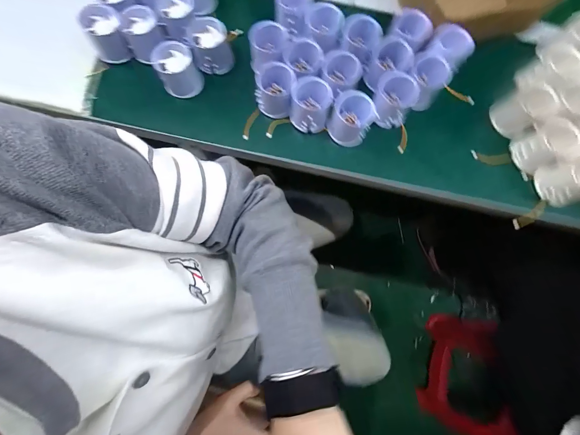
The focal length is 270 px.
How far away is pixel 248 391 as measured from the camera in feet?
1.177

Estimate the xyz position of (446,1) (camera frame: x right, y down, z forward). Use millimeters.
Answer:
(298, -412, 506)

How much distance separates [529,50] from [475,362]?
88.6 cm

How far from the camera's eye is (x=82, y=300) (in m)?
0.170

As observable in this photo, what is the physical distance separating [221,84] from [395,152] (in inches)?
12.25

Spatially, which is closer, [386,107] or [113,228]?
[113,228]

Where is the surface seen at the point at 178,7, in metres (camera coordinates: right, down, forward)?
(-0.171, -0.322, 0.406)

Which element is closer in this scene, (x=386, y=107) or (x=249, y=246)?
(x=249, y=246)

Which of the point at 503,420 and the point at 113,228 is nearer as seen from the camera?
the point at 113,228

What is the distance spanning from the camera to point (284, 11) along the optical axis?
392 mm

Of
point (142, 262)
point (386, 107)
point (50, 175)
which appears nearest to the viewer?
point (50, 175)

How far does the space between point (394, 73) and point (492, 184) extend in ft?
0.778

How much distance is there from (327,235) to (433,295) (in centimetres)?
69.3

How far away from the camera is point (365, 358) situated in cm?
53.6

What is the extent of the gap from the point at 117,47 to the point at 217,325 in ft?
1.419

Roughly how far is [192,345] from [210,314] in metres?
0.029

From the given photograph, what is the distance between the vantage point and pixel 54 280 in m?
0.162

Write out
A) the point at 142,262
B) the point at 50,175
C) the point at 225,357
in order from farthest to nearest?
1. the point at 225,357
2. the point at 142,262
3. the point at 50,175

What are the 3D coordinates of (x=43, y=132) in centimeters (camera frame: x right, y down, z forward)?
(-14.5, -5.0, 15.6)

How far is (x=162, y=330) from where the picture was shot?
0.689 feet

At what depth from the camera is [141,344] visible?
20.3 cm

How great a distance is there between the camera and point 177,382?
0.770 feet

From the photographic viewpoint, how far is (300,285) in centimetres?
23.0
